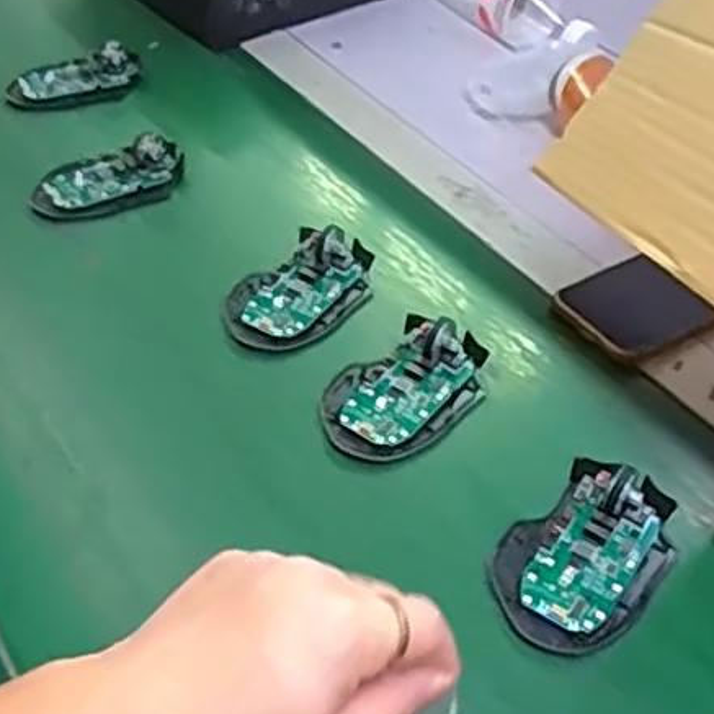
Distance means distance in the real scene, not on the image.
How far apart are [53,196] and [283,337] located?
0.221 meters

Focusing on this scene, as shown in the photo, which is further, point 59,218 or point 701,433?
point 59,218

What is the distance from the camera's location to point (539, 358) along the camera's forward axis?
57.4 centimetres

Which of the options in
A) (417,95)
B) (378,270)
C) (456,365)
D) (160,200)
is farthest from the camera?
(417,95)

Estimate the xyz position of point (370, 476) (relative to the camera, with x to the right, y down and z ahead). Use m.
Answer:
(0.007, 0.067, 0.511)

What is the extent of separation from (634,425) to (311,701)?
0.316 meters

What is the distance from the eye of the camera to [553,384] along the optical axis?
560mm

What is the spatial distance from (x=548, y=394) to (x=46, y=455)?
0.961 ft

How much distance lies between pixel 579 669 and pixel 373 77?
0.572 m

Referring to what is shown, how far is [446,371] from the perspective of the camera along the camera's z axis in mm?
557

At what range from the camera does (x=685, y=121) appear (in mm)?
456

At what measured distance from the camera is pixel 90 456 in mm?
514

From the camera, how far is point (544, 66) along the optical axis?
79.8cm

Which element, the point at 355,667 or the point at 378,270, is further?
the point at 378,270

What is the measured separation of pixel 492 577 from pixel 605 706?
80mm

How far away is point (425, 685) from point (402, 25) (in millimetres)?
725

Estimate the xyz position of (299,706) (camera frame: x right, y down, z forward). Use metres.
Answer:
(-0.018, 0.112, 0.289)

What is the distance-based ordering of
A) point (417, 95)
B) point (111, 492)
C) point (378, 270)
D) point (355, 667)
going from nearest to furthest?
point (355, 667), point (111, 492), point (378, 270), point (417, 95)

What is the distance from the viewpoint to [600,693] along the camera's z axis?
1.410 feet

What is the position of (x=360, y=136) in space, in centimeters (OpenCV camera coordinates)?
(0.3, -18.1, 77.4)

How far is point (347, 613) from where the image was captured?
29.8 centimetres

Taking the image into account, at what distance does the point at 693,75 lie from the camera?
460mm
